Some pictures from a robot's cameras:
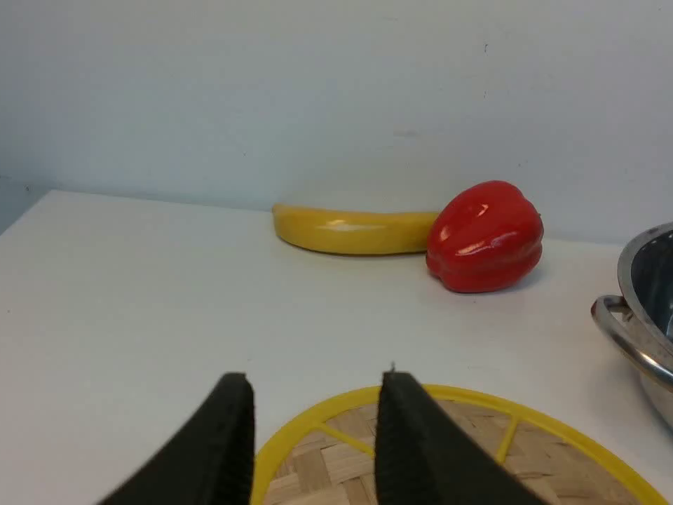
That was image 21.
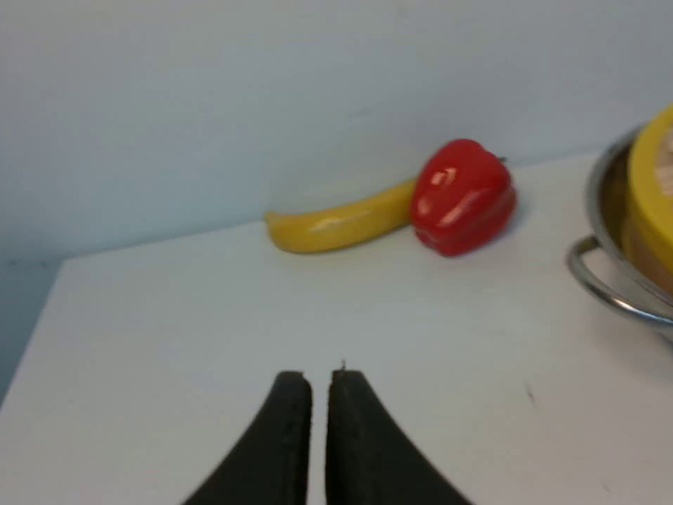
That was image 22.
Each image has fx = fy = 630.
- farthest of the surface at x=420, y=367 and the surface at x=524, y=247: The surface at x=524, y=247.
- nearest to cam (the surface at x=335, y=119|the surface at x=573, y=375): The surface at x=573, y=375.
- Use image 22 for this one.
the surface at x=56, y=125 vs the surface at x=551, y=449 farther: The surface at x=56, y=125.
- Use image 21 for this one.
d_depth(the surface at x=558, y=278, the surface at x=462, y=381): 12.4 cm.
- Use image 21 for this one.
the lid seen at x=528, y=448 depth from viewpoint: 34.8 cm.
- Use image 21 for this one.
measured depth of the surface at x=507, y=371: 42.3 cm.
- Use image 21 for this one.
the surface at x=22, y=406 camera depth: 35.2 cm.
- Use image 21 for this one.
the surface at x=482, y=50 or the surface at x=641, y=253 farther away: The surface at x=482, y=50.
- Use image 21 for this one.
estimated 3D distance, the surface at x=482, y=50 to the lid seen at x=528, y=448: 31.4 cm.
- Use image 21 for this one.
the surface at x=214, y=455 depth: 8.3 cm.
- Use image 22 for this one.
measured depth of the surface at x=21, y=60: 50.9 cm.
